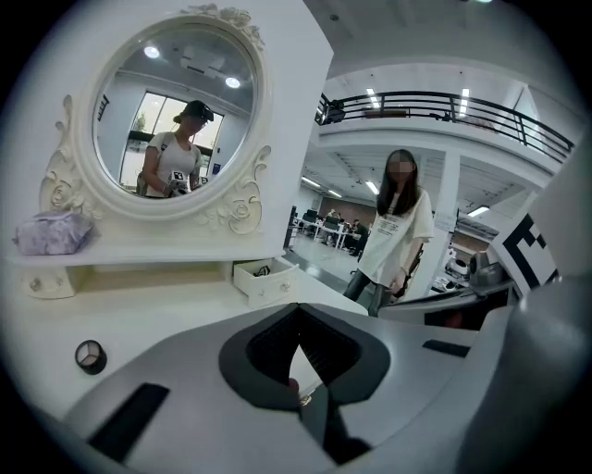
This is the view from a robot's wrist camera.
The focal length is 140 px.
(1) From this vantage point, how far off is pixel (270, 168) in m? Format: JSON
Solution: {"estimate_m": 0.46}
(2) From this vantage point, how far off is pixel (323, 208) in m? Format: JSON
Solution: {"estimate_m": 5.02}
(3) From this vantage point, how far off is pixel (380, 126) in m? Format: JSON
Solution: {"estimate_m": 1.66}
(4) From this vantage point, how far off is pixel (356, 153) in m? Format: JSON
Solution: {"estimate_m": 2.48}
